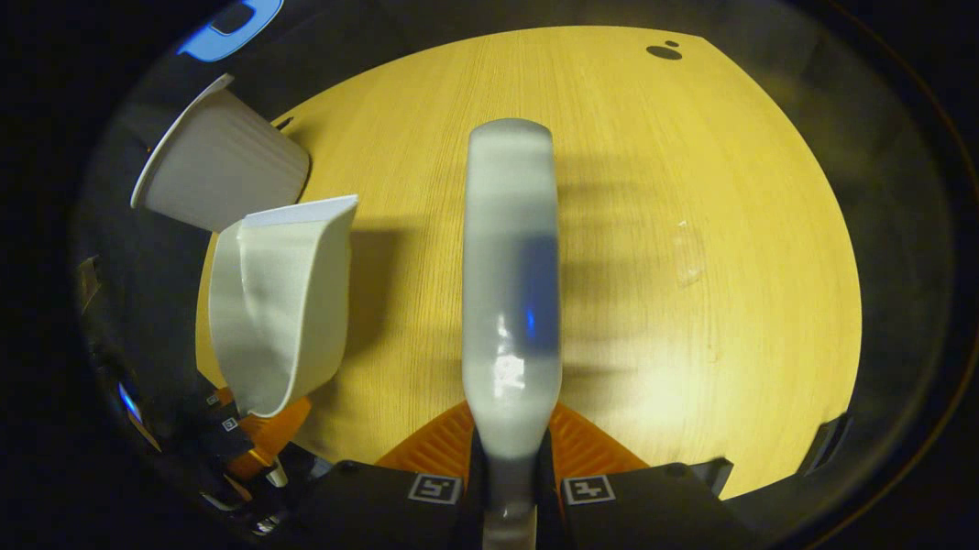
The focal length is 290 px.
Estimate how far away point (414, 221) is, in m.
0.26
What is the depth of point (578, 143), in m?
0.24
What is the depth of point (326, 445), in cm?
23.4
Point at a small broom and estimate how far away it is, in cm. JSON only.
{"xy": [511, 290], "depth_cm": 9.4}
